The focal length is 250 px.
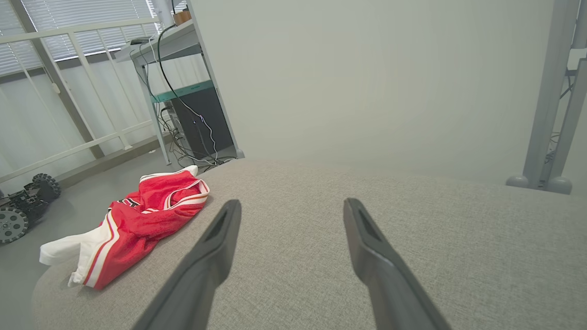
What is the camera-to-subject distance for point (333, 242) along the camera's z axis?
0.914ft

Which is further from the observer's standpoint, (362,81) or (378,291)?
(362,81)

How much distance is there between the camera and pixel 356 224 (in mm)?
91

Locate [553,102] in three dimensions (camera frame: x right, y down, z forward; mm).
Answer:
(484, -118, 468)

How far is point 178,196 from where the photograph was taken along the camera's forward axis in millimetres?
407

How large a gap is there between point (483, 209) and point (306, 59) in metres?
0.595

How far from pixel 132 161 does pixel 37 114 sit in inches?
26.29

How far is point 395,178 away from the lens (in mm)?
396

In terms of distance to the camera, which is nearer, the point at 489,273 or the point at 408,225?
the point at 489,273

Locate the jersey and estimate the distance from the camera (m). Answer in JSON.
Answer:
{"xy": [139, 220], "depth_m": 0.336}

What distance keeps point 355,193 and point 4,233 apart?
1.787m

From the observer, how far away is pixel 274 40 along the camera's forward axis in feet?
2.520

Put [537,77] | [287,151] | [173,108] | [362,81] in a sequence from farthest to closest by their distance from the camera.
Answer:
[173,108]
[287,151]
[362,81]
[537,77]

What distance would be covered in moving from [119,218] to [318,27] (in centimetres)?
62.3

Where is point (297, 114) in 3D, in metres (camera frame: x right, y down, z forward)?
(0.011, -0.160, 0.830)

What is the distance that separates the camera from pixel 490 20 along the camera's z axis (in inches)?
18.77

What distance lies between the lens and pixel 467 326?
6.62 inches

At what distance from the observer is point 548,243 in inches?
8.60
